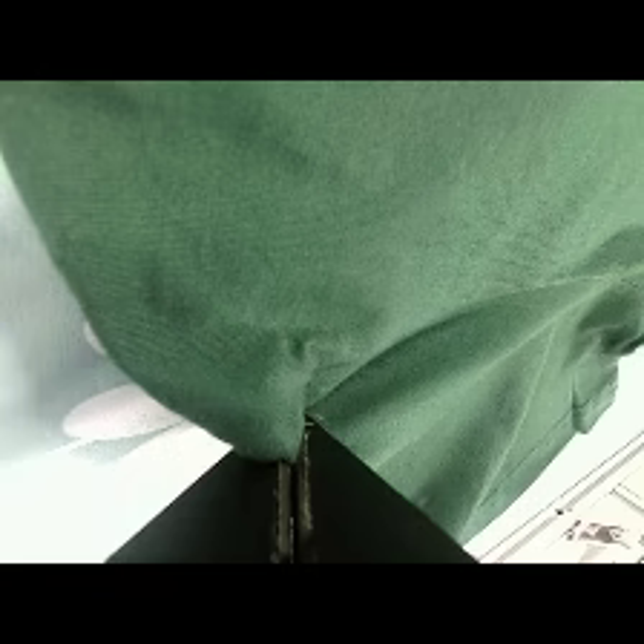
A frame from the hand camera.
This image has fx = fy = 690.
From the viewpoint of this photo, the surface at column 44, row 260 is 118 mm away.
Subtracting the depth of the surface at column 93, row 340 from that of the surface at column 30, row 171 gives -26 mm.
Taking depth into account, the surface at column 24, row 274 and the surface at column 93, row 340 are 21 mm apart.
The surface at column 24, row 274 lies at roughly 116 mm from the camera.
